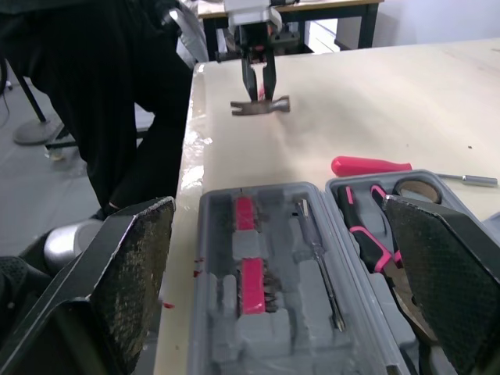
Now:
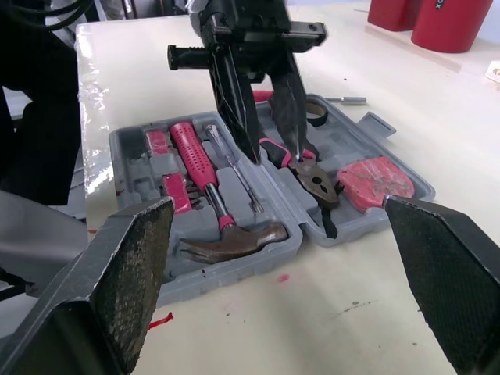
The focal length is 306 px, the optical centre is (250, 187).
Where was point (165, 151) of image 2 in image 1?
[249, 227]
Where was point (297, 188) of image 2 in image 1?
[390, 308]
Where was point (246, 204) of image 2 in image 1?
[326, 317]
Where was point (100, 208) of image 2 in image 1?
[179, 280]
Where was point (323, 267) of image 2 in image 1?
out of view
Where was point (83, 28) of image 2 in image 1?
[199, 68]
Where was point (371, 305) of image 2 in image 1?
out of view
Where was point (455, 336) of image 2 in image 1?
on the gripper
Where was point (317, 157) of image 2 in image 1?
hidden
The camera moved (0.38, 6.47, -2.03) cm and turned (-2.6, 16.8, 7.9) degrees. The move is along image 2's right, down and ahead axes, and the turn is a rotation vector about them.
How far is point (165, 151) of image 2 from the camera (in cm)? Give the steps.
In image 1: (249, 227)
Lens distortion: small
Corrected for the turn = (249, 227) rotated by (2.6, -16.8, -7.9) degrees = (162, 220)
Disparity in y = 220 - 151 = 69 px
Pixels from centre = 220 - 187 = 33 px
Depth = (focal length * move down - pixels from centre * move ahead) / disparity = (306 * 6.47 - 33 * (-2.03)) / 69 = (1979.82 - (-66.99)) / 69 = 2046.81 / 69 = 29.7 cm
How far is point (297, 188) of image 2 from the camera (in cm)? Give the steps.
In image 1: (390, 308)
Lens distortion: small
Corrected for the turn = (390, 308) rotated by (2.6, -16.8, -7.9) degrees = (303, 270)
Disparity in y = 270 - 188 = 82 px
Pixels from centre = 270 - 187 = 83 px
Depth = (focal length * move down - pixels from centre * move ahead) / disparity = (306 * 6.47 - 83 * (-2.03)) / 82 = (1979.82 - (-168.49)) / 82 = 2148.31 / 82 = 26.2 cm
